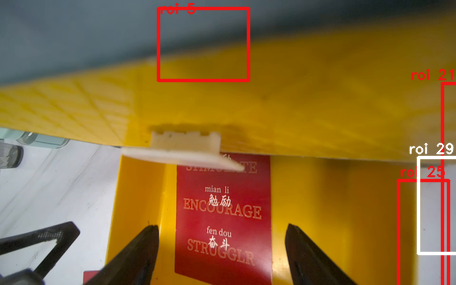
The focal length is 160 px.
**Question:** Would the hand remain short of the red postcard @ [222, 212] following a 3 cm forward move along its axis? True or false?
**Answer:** true

